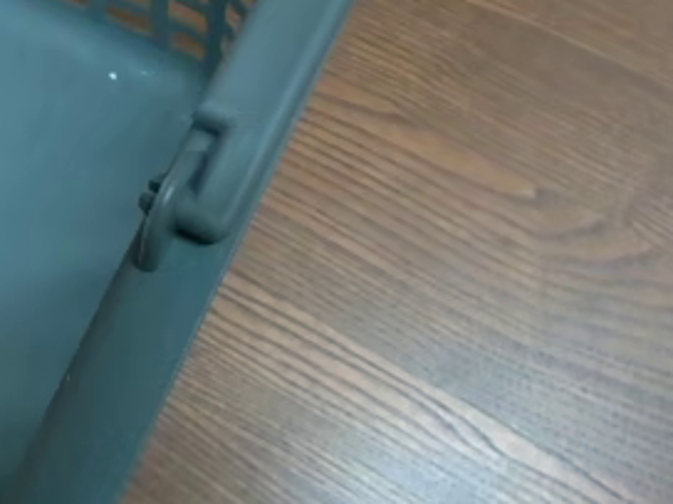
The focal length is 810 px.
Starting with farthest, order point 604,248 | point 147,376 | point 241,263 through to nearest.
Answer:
point 604,248, point 241,263, point 147,376

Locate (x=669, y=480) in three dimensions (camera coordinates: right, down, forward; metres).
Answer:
(0.161, 0.112, 0.416)

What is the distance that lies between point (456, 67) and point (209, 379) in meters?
0.220

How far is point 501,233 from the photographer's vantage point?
0.438 metres

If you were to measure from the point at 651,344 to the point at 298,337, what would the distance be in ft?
0.595

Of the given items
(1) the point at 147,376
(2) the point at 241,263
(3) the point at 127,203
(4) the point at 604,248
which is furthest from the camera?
(4) the point at 604,248

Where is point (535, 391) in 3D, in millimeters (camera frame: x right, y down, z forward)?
(98, 70, 419)

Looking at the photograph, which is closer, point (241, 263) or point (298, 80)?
point (298, 80)

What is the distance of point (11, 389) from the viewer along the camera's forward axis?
0.362 meters

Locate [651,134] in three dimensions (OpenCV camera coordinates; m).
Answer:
(0.171, -0.065, 0.463)

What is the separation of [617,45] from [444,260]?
0.165 meters

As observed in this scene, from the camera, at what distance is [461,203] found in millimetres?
439

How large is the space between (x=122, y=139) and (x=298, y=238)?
0.341ft

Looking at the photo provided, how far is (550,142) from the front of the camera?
1.491 feet

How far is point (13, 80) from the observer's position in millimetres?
397

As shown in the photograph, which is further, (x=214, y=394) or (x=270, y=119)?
(x=214, y=394)

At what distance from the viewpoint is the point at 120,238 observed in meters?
0.386

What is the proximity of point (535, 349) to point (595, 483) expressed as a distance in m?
0.070

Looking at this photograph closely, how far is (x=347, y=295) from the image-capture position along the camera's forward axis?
0.419m

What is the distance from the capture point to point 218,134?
0.451 ft

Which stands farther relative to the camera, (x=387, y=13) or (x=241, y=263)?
(x=387, y=13)

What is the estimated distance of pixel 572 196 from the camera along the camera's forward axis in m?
0.448

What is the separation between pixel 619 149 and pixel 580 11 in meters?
0.086
